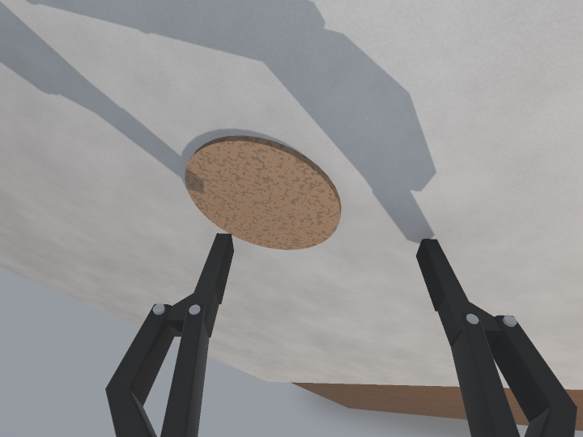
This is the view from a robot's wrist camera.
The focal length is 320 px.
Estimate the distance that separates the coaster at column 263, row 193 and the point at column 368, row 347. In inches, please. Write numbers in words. Nine inches.
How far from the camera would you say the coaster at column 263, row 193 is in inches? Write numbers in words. Seven inches.
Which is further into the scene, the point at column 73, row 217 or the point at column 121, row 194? The point at column 73, row 217.
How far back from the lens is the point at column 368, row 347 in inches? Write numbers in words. Thirteen inches.
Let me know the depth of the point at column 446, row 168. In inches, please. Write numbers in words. Five inches.
